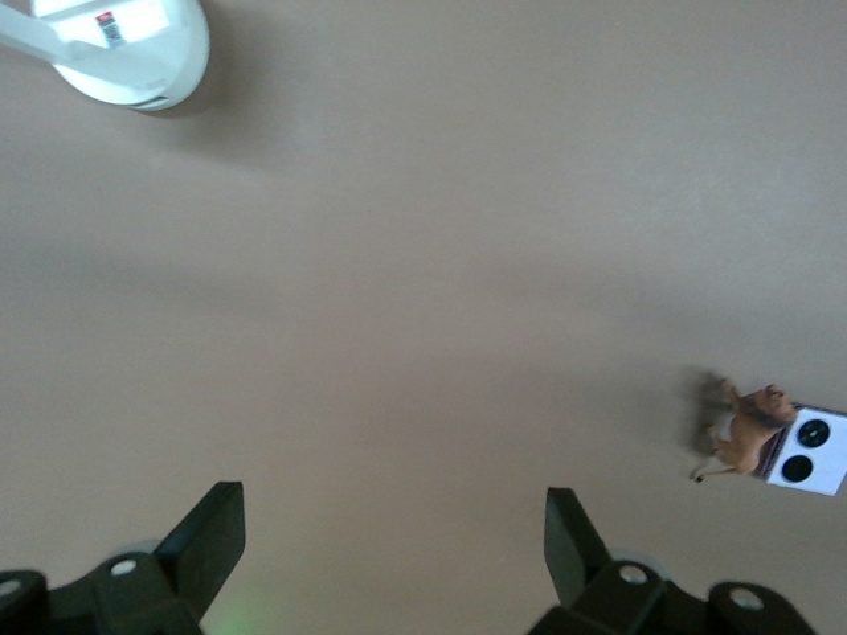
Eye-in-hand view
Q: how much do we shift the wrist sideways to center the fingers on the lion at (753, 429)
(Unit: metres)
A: 0.300 to the right
